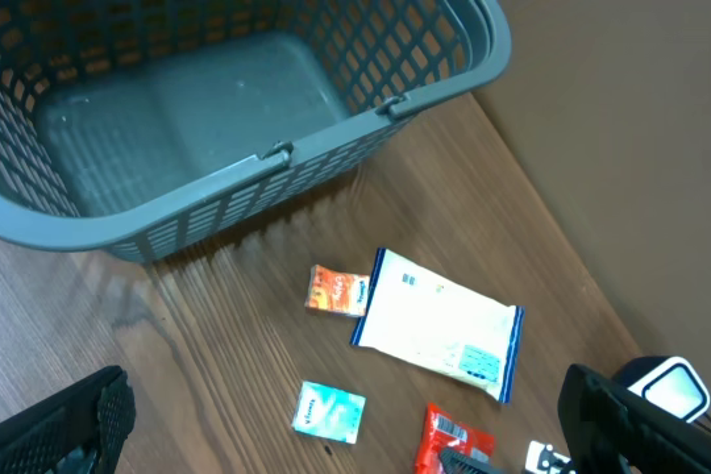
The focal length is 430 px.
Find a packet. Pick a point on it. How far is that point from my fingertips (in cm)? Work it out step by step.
Where the fingertips would meet: at (342, 389), depth ≈ 9.5 cm
Packet: at (432, 323), depth ≈ 56.6 cm
Forward = object depth - fingertip depth = 56.6 - 9.5 = 47.1 cm
Right of the fingertips ≈ 11.4 cm
Down from the fingertips ≈ 7.9 cm
Distance = √(forward² + right² + down²) = √(47.1² + 11.4² + 7.9²) = 49.1 cm
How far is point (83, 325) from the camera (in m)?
0.456
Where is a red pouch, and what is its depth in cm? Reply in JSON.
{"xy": [447, 433], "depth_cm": 52.9}
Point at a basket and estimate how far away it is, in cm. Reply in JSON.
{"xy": [137, 117], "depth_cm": 50.8}
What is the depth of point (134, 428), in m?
0.445
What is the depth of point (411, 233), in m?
0.624
